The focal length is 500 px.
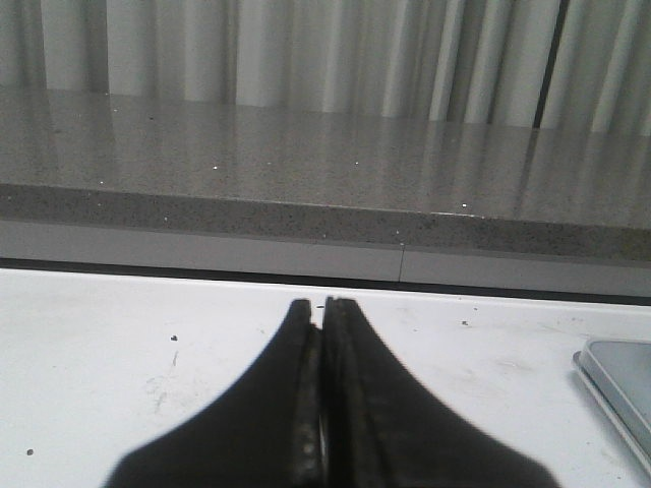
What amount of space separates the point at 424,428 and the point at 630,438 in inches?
14.23

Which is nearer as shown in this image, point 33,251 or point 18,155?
point 33,251

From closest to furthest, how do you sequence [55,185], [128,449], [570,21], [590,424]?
[128,449], [590,424], [55,185], [570,21]

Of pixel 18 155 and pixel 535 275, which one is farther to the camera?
pixel 18 155

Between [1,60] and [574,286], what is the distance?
114.8cm

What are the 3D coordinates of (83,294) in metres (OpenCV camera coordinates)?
(-0.242, 0.073, 0.501)

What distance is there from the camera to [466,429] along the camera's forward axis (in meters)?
0.067

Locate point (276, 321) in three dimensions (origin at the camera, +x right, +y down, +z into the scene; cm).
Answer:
(-4.8, 9.7, 48.2)

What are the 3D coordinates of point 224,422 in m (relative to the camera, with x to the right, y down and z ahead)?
(-0.014, 0.027, 0.068)

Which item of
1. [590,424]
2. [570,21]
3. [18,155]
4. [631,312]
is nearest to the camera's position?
[590,424]

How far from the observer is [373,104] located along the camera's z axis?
112.7 cm

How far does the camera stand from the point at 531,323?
0.514 m

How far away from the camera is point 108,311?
47.5cm

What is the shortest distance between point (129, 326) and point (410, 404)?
0.431 meters

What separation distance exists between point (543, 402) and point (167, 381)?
0.298 meters

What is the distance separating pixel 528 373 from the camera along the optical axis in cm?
43.7

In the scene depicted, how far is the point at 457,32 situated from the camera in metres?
1.058

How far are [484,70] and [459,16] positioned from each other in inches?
4.98

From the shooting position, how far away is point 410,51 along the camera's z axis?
1076 millimetres

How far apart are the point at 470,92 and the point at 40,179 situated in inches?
34.88

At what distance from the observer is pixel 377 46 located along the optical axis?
108.0 centimetres

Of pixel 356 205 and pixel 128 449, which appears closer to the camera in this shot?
pixel 128 449

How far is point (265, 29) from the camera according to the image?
1.035 metres
